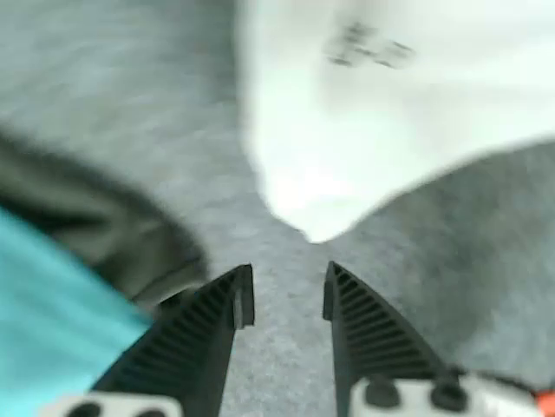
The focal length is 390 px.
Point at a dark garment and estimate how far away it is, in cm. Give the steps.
Location: (96, 226)
Edges: (70, 251), (122, 180)
Apparent span = sqrt((122 - 70)**2 + (251 - 180)**2) = 88 px
Physical span ~ 3.9 cm
Depth = focal length * physical span / apparent span = 390 * 3.9 / 88 = 17.3 cm
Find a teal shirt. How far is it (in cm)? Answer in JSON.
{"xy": [52, 314], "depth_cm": 16.0}
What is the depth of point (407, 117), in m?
0.177
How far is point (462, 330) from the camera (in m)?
0.230
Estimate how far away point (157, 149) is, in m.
0.180
